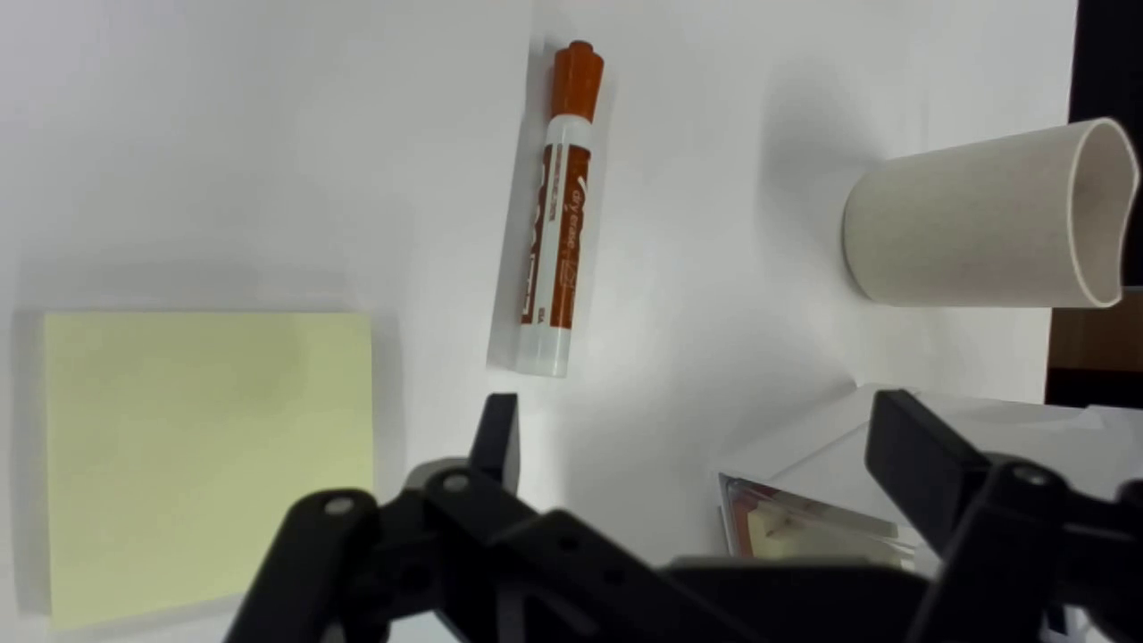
Quick check: width of the marker?
Approx. 1.6cm
Can u tell how long the marker is
Approx. 11.7cm
